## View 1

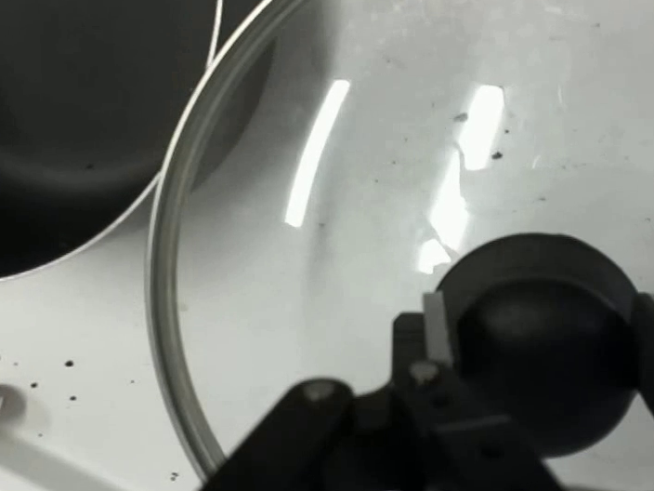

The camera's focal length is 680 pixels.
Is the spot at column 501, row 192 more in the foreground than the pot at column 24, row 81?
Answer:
Yes
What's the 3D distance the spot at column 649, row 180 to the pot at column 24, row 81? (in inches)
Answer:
12.9
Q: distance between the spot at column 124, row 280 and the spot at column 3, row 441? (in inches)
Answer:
5.3
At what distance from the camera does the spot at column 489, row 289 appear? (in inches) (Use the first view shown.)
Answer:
6.5
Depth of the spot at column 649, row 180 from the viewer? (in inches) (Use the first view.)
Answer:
12.4
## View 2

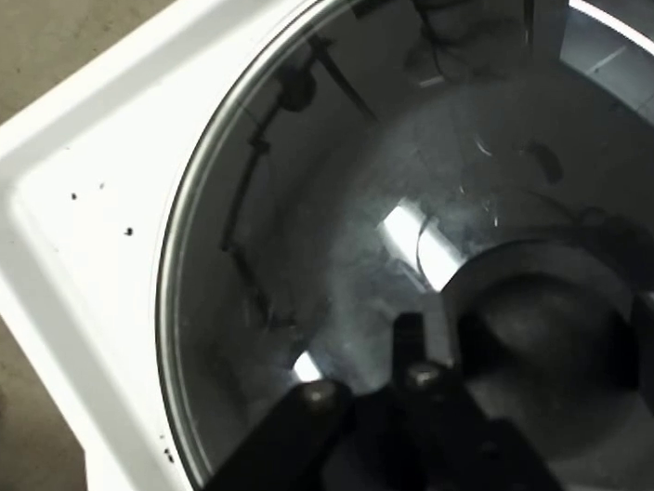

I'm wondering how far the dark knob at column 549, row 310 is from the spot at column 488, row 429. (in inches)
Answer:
2.8
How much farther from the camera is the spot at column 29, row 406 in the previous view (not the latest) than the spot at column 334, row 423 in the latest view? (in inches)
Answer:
12.5
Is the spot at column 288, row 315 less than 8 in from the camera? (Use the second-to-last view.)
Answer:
No
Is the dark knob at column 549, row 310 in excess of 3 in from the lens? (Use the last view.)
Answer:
Yes
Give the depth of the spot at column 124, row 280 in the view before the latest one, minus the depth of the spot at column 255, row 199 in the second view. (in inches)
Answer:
5.5
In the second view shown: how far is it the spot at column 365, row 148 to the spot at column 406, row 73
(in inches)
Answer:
1.2
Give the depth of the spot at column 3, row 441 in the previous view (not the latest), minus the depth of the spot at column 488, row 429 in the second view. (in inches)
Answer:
13.2
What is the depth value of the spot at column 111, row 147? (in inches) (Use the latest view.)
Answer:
14.1
